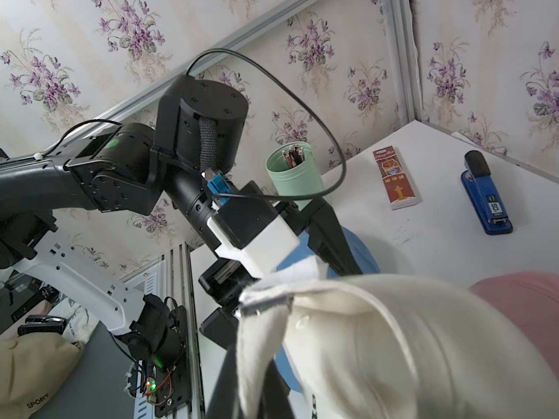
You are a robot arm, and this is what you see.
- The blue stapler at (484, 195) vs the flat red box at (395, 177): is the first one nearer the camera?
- Yes
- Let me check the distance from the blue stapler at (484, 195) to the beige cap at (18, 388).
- 38.3 inches
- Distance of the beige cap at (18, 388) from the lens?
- 22.9 inches
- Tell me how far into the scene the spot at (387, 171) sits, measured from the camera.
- 28.7 inches
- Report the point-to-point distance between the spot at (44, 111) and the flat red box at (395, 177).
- 30.9 inches
